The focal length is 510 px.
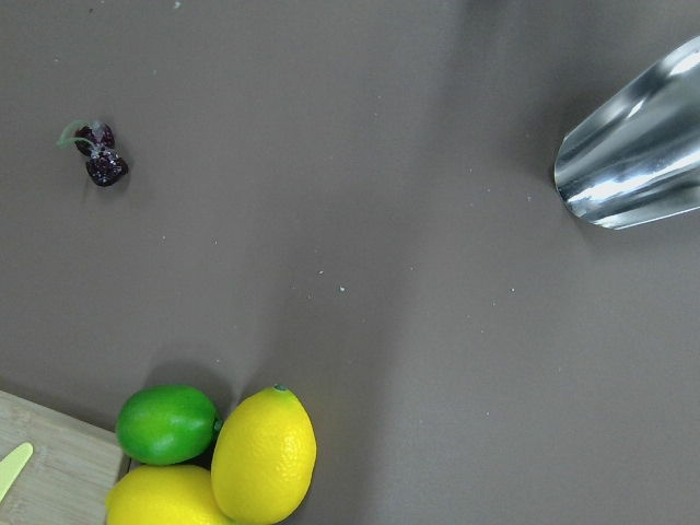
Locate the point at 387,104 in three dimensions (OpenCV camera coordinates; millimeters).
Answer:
(26, -111, 360)

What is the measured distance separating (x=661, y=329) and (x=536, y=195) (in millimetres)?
121

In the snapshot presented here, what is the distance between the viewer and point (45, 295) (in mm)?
398

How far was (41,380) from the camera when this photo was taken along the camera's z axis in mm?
399

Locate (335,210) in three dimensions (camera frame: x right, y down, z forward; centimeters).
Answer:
(-1.2, -3.6, 36.5)

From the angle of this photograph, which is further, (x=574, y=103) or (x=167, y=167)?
(x=167, y=167)

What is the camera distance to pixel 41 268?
0.398m

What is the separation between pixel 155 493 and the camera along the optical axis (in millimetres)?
329

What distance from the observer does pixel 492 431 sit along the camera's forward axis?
35.2cm

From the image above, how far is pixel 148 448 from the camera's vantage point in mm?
334

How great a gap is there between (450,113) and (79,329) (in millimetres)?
325

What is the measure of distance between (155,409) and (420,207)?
8.94 inches

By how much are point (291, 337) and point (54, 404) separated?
0.200 meters

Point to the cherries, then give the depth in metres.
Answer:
(97,154), 0.370 metres

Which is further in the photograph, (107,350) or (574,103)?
(107,350)

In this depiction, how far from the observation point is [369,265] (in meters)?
0.362

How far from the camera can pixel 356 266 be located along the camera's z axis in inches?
14.31
